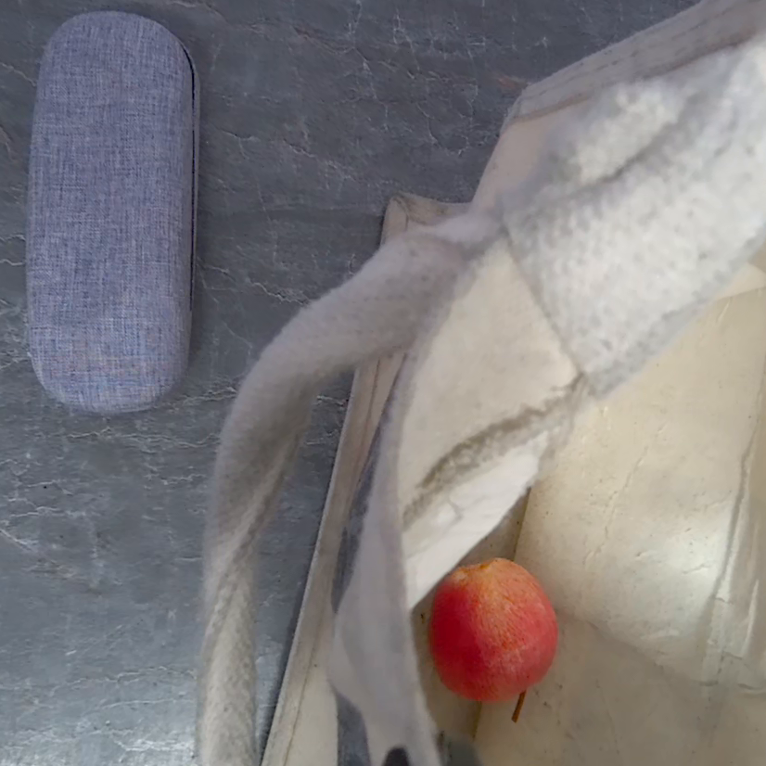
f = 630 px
Query: To centre the grey case at pixel <113, 126>, which direction would be productive to pan, right or left?
Result: left
Query: To tow the grey case at pixel <113, 126> toward the nearer side edge of the picture, do you pull it right?
Result: no
